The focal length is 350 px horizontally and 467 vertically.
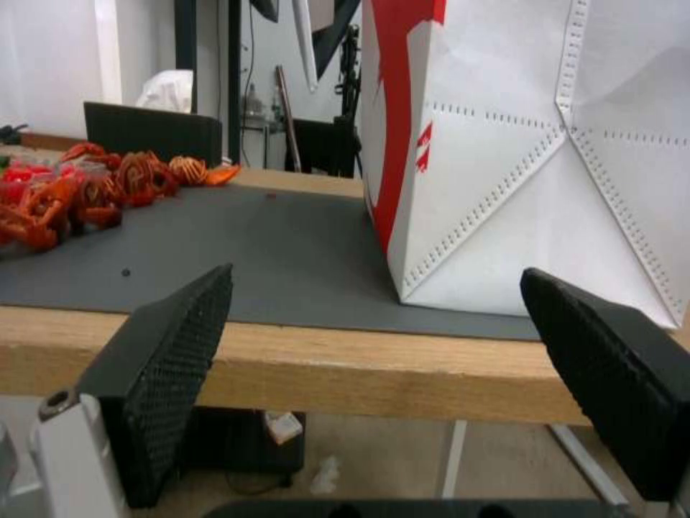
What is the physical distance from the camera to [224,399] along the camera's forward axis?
0.530ft

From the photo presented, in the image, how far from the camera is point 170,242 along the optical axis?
287mm

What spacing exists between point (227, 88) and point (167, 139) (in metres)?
0.687

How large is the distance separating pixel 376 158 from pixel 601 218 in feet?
0.541

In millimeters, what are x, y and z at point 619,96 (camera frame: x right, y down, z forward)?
(171, -75, 214)

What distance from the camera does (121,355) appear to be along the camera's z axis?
0.075 meters

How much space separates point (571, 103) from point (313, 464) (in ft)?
3.784

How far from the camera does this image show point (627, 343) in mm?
79

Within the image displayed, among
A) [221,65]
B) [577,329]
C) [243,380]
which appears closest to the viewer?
[577,329]

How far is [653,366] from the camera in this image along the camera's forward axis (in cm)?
7.4

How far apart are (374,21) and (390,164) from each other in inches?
4.34

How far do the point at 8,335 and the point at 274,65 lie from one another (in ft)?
8.879

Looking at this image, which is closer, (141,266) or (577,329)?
(577,329)

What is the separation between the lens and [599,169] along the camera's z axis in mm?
222

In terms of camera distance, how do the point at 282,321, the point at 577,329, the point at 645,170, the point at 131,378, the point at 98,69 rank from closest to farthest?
the point at 131,378, the point at 577,329, the point at 282,321, the point at 645,170, the point at 98,69

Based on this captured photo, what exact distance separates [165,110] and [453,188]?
2.126ft

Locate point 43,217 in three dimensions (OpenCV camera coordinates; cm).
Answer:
(-20.9, -2.0, 23.7)

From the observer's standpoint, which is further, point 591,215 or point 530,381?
point 591,215

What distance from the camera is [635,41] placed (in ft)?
0.682

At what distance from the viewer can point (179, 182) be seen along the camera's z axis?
0.496m

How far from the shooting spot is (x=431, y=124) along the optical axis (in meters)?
0.208

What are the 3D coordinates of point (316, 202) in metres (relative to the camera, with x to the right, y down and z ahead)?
(-0.043, -0.058, 0.502)

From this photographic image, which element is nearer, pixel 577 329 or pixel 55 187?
pixel 577 329
